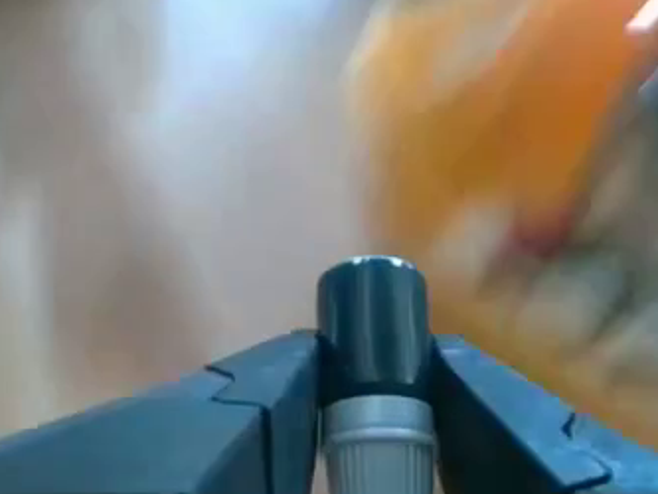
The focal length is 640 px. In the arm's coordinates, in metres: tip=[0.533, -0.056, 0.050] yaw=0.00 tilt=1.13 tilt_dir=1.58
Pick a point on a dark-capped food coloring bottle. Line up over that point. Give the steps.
Dark-capped food coloring bottle: pixel (374, 410)
Spot straight below the gripper: (378, 359)
Offset right in the picture: about -0.002 m
Offset up in the picture: about -0.018 m
Picture right, in the arm's axes = (cos(yaw), sin(yaw)) = (cos(0.00), sin(0.00)) = (1.000, 0.000)
Picture up, in the arm's axes = (-sin(yaw), cos(yaw)) = (0.000, 1.000)
Move = offset right * picture right + offset up * picture up = -0.002 * (1.000, 0.000) + (-0.018) * (0.000, 1.000) = (-0.002, -0.018) m
New position = tip + move = (0.533, -0.056) + (-0.002, -0.018) = (0.531, -0.074) m
Distance to move = sqrt((-0.002)^2 + (-0.018)^2) = 0.018 m
Lined up already (within 0.02 m)? 0.018 < 0.02, so yes
